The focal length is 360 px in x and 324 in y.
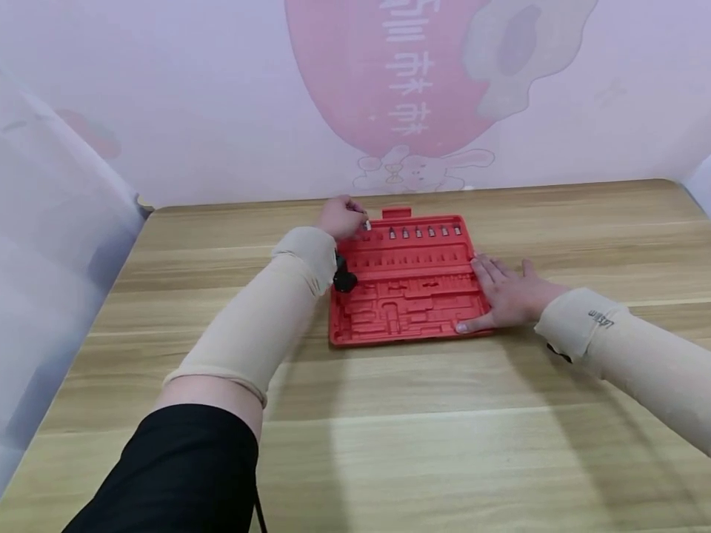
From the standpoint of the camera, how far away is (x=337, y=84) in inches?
18.66

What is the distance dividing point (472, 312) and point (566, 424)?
0.609ft

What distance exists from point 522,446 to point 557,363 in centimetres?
12.7

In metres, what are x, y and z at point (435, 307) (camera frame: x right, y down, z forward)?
(0.117, 0.066, 0.514)

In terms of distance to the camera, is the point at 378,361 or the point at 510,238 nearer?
the point at 378,361

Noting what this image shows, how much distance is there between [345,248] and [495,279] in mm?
245

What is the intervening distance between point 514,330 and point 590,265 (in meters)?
0.180

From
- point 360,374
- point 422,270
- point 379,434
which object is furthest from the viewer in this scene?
point 422,270

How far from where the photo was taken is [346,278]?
488 mm

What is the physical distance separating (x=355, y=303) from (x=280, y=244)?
0.151 meters

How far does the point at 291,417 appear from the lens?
1.462 ft

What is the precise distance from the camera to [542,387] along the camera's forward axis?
0.430 m

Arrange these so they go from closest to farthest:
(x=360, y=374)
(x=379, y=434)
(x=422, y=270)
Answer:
(x=379, y=434) < (x=360, y=374) < (x=422, y=270)

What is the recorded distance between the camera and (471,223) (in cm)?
60.4

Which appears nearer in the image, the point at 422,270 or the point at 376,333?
the point at 376,333

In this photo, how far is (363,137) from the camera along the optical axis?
0.555m

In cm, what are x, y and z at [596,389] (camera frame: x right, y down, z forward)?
(30.0, 17.0, 42.3)

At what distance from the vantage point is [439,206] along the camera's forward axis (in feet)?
2.132

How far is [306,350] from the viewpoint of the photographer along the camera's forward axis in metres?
0.500

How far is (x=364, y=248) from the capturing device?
591 mm

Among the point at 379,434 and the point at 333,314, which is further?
the point at 333,314

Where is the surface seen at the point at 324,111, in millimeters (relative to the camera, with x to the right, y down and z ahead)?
(-43, -242, 510)

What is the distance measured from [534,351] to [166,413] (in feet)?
1.379
